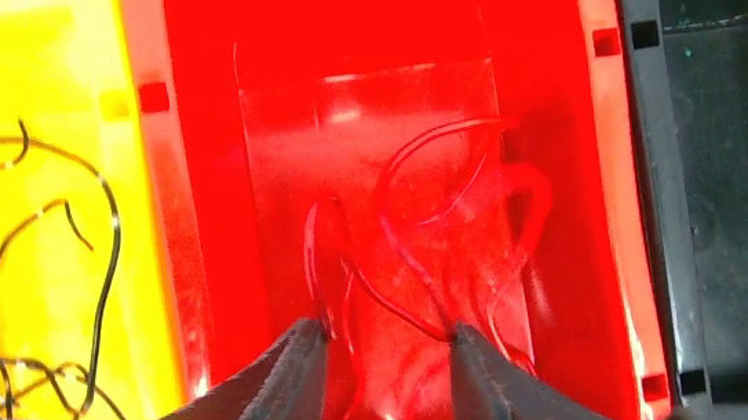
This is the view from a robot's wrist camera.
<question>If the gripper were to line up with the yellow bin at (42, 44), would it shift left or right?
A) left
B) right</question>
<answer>A</answer>
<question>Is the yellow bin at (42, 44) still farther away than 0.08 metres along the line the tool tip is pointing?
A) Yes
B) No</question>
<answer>B</answer>
